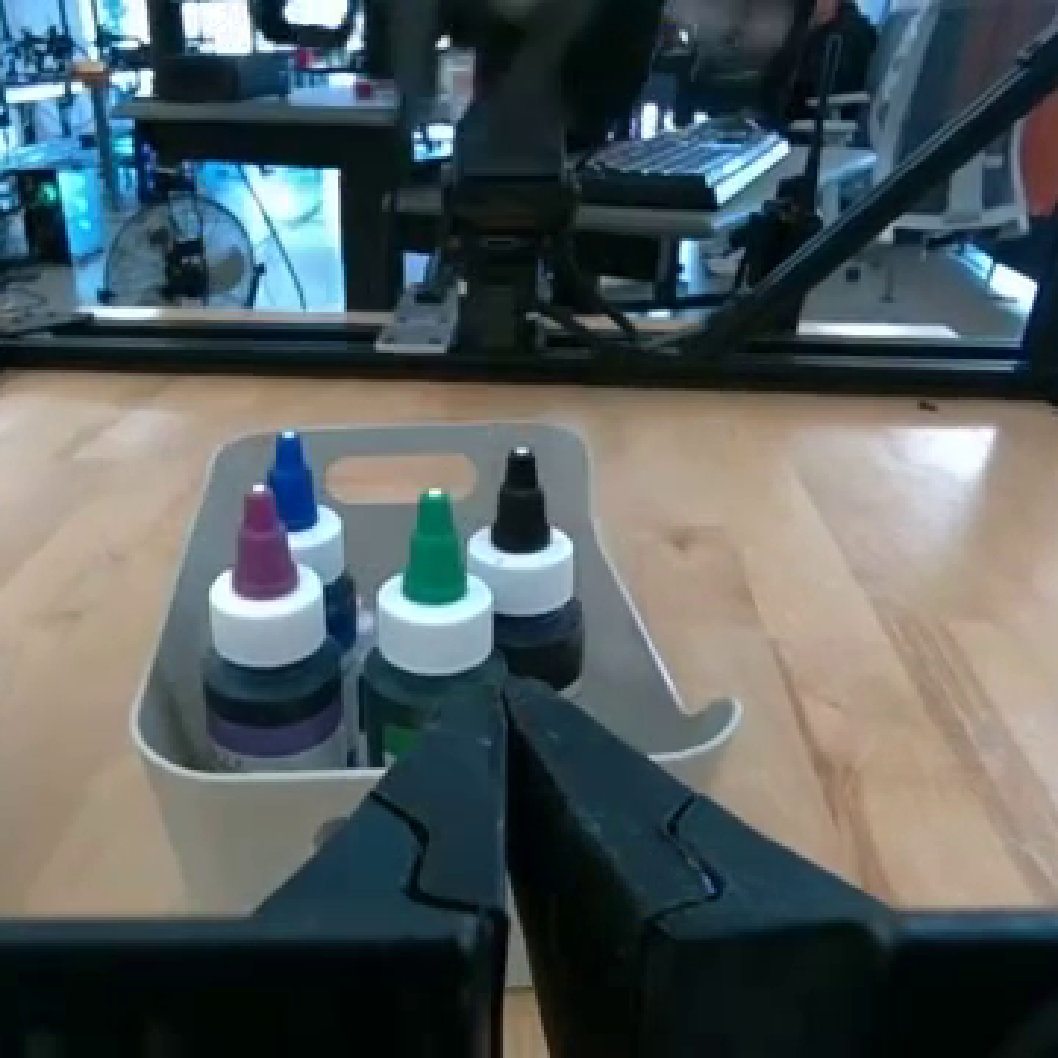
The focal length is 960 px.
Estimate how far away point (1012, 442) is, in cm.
56.1
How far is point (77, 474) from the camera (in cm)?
54.4
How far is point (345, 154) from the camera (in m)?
1.072
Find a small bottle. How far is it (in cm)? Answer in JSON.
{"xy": [271, 662], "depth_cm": 22.5}
